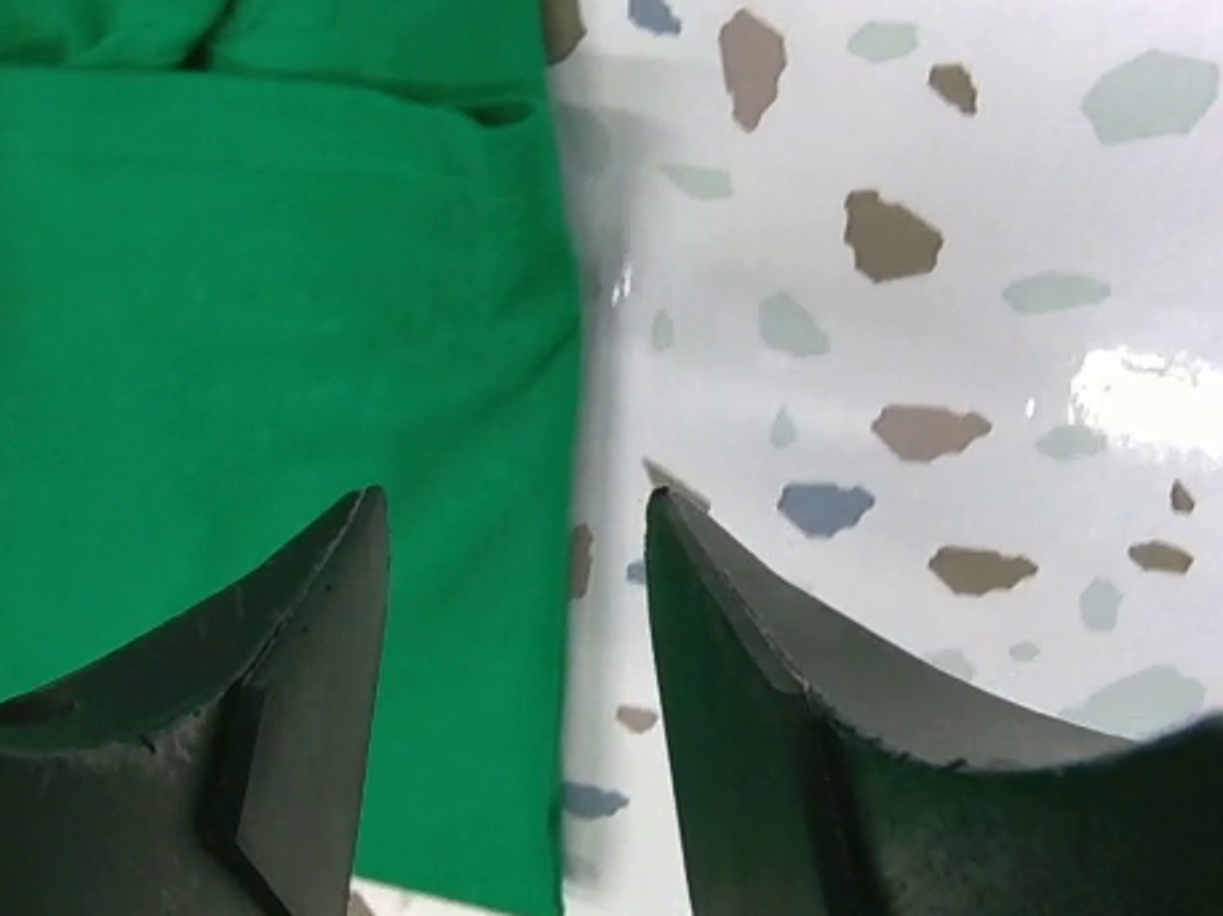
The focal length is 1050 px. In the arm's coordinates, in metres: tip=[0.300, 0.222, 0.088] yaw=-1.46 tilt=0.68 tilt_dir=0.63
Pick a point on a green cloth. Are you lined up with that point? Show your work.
Green cloth: pixel (156, 105)
Spot straight below the gripper: (658, 372)
Offset right in the image ≈ -0.111 m
Offset up in the image ≈ 0.054 m
Image right, in the arm's axes = (cos(yaw), sin(yaw)) = (cos(-1.46), sin(-1.46)) = (0.111, -0.994)
Image up, in the arm's axes = (-sin(yaw), cos(yaw)) = (0.994, 0.111)
Move = offset right × image right + offset up × image up = -0.111 × (0.111, -0.994) + 0.054 × (0.994, 0.111) = (0.041, 0.116) m
New position = tip + move = (0.300, 0.222) + (0.041, 0.116) = (0.341, 0.338) m
Distance to move = √(0.041² + 0.116²) = 0.123 m
Lined up (within 0.02 m)? 0.123 ≥ 0.02, so no
